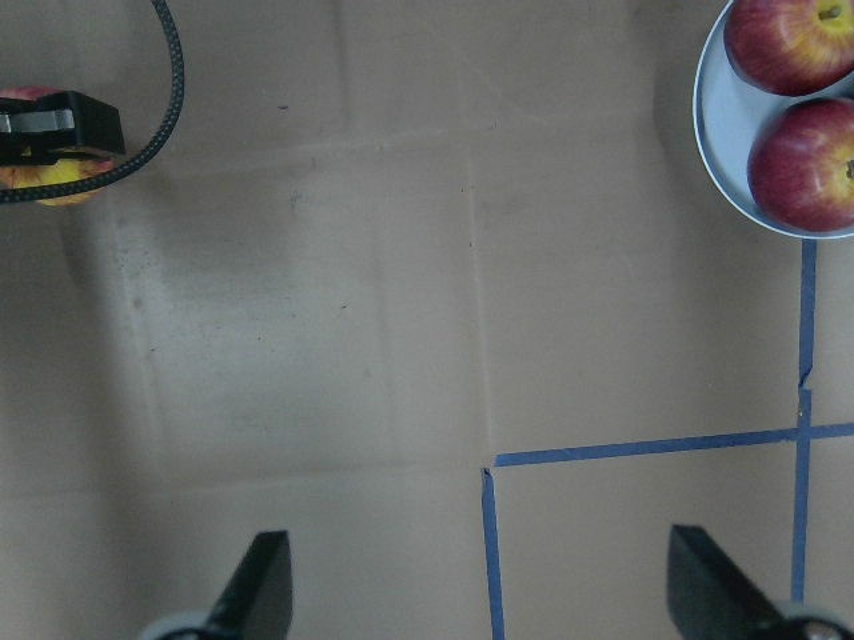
Q1. How far is the apple at column 802, row 154 from my fingertips? Roughly is fine.
A1. 32 cm.

